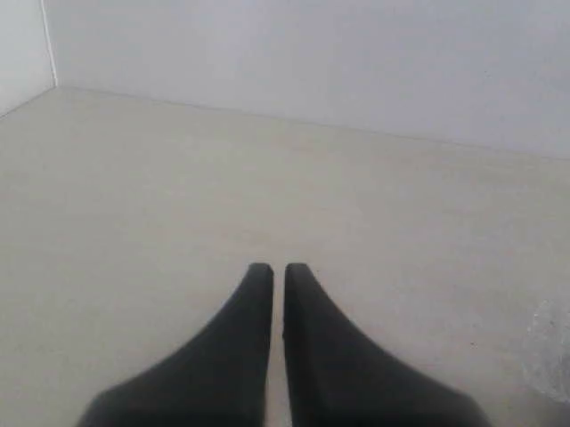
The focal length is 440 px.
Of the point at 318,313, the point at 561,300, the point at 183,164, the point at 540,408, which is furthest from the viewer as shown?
the point at 183,164

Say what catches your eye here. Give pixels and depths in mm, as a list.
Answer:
- bottle (552, 351): 366 mm

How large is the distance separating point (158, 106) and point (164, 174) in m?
0.229

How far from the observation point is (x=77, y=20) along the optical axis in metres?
0.693

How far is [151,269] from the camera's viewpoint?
411 mm

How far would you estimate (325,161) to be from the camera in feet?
2.031

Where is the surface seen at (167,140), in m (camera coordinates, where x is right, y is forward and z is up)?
(-0.166, 0.634, 0.076)

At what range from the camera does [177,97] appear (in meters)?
0.731

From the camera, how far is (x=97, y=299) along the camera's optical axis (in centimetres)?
37.6

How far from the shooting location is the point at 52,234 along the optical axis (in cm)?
44.2

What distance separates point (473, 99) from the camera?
2.098 feet

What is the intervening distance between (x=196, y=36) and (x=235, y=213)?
32.2 centimetres

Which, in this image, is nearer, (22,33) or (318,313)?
(318,313)

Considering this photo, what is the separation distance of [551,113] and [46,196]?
0.671 m

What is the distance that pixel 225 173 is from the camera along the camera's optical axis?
0.569 m

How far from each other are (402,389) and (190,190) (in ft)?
1.590

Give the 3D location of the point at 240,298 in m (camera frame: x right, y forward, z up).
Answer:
(-0.009, 0.095, -0.023)

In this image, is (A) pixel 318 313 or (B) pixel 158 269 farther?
(B) pixel 158 269
